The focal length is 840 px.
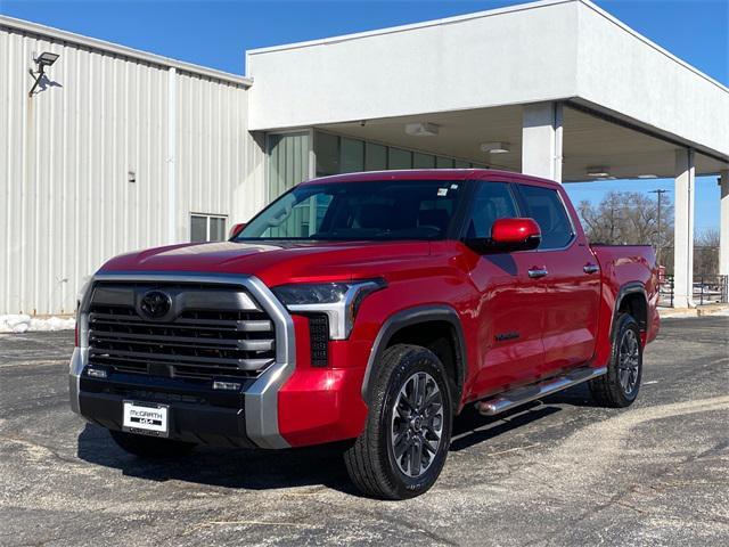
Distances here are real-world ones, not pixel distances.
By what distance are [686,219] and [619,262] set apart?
1867 centimetres

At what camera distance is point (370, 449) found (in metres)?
4.40

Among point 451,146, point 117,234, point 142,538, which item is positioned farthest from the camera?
point 451,146

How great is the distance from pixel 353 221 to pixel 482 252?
36.8 inches

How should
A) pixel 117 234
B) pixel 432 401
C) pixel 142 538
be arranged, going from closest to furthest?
pixel 142 538 → pixel 432 401 → pixel 117 234

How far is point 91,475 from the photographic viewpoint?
522cm

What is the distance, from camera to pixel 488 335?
531 centimetres

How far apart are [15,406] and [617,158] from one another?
23.5 meters

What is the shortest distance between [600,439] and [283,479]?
261 cm

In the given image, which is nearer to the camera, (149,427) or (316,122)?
(149,427)

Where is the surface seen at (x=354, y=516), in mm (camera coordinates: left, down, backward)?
(50, 1266, -4359)

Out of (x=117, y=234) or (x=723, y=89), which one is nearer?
(x=117, y=234)

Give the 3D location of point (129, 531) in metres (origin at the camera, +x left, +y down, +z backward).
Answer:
(1.17, 1.28, -4.16)

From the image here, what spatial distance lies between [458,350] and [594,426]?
2364 millimetres

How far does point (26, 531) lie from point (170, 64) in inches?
636

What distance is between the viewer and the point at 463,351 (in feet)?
16.6

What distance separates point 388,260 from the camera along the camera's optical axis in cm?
462

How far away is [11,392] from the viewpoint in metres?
8.22

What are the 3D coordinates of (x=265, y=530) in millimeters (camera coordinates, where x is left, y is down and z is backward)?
(489, 1275, -4156)

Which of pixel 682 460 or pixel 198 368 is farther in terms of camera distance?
pixel 682 460

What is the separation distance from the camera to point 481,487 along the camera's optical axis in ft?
16.3

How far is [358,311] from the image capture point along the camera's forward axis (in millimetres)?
4242

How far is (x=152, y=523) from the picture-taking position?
4.27 meters
